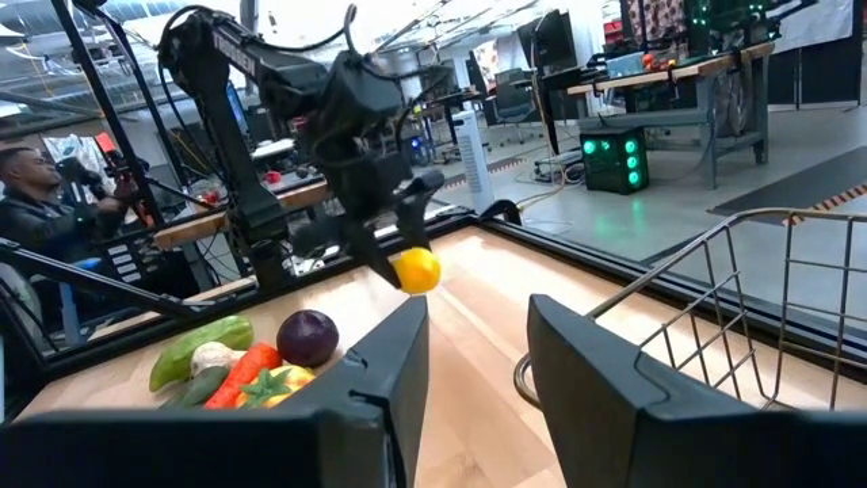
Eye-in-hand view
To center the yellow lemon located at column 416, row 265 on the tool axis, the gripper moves 2.6 centimetres to the left and 12.6 centimetres down.
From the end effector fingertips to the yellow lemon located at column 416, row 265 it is 35.4 centimetres.
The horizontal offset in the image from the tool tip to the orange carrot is 19.6 centimetres to the left.
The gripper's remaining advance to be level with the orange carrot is 30.8 centimetres.
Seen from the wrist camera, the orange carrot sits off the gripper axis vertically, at 22.8 centimetres down.
